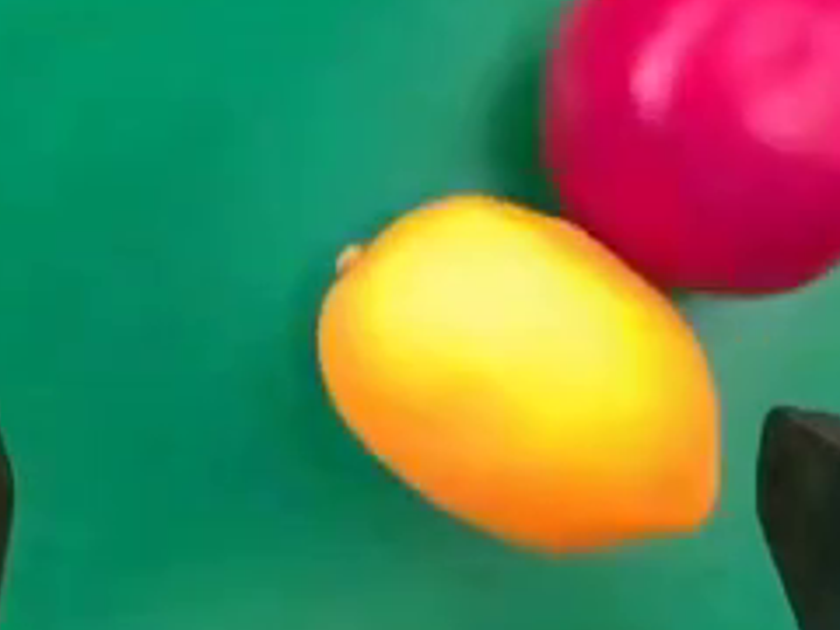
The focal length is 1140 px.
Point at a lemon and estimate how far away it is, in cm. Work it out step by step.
Position in the image: (519, 372)
Edge pixels: (355, 248), (705, 522)
Size in pixels = √((705 − 355)² + (522 − 248)²) = 444 px
Physical size ≈ 7.5 cm
Depth = focal length × physical size ÷ size in pixels = 1140 × 7.5 ÷ 444 = 19.3 cm
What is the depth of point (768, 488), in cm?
10.7
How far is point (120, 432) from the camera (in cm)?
23.1
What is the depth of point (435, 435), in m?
0.187
